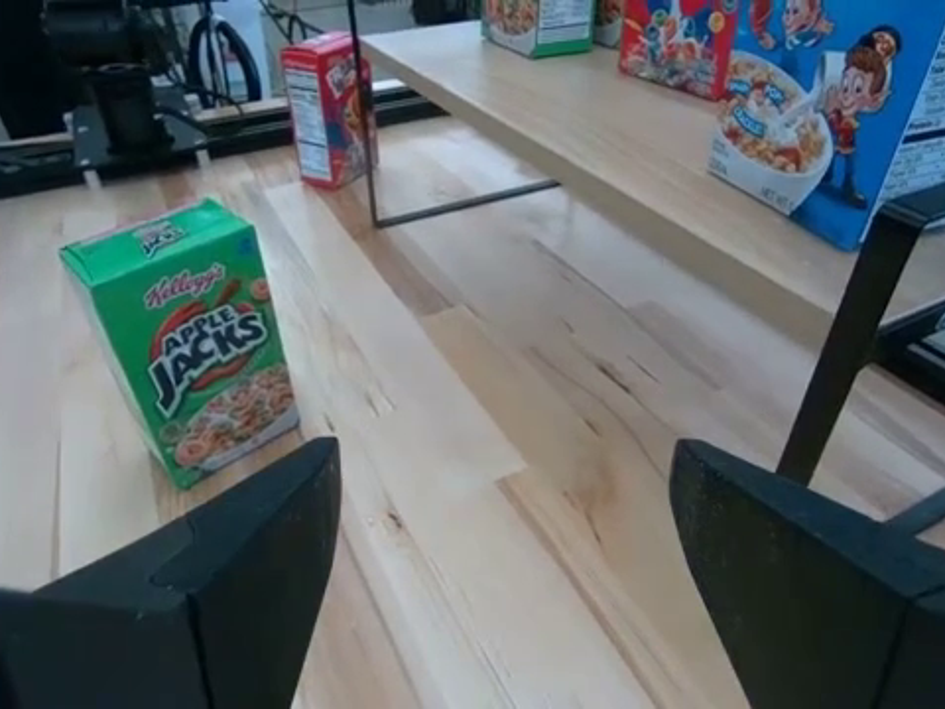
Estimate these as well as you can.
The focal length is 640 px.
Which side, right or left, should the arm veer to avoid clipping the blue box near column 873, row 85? Left.
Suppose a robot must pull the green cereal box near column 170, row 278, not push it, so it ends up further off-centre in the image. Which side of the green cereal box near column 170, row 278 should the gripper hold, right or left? Left.
